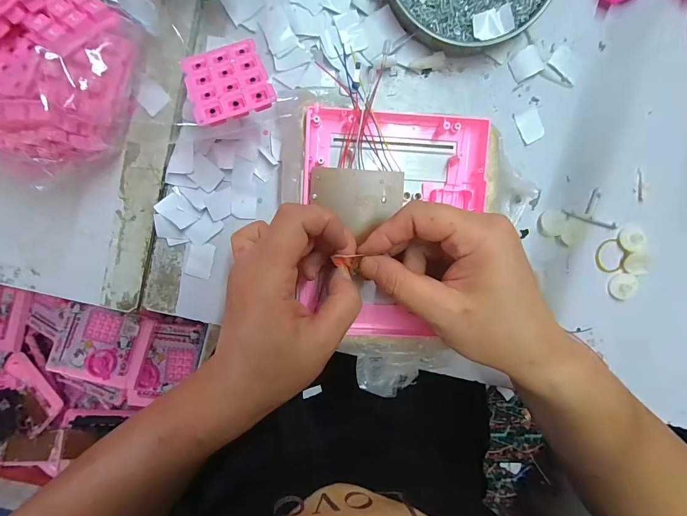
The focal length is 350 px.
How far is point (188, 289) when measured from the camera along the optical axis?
11.58 inches

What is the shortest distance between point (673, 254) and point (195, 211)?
0.43 m

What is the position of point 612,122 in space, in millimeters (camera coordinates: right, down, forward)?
(231, -116, 312)

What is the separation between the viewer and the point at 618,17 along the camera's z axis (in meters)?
0.30

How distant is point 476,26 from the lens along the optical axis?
0.911 ft

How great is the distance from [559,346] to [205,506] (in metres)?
0.32

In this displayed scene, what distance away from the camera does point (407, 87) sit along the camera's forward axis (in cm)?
29.3

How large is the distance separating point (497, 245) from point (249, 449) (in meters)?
0.32

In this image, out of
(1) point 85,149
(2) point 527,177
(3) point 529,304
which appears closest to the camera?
(3) point 529,304

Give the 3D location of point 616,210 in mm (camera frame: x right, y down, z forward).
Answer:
(238, -41, 315)

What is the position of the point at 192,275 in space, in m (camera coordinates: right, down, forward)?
(-0.127, 0.014, 0.292)

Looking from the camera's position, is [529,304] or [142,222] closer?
[529,304]

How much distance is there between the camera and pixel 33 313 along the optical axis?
67.3cm

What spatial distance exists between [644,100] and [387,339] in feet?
0.99

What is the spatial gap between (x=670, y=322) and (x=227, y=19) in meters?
0.47

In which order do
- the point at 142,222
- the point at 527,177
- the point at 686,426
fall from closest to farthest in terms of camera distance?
the point at 142,222
the point at 527,177
the point at 686,426

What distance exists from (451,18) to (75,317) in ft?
2.42

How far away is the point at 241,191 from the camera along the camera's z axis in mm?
287

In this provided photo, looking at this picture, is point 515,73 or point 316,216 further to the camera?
point 515,73

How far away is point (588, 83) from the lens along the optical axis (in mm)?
305

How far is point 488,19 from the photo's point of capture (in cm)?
27.7

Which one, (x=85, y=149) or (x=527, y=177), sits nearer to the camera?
(x=85, y=149)

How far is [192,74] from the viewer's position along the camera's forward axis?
0.751 feet
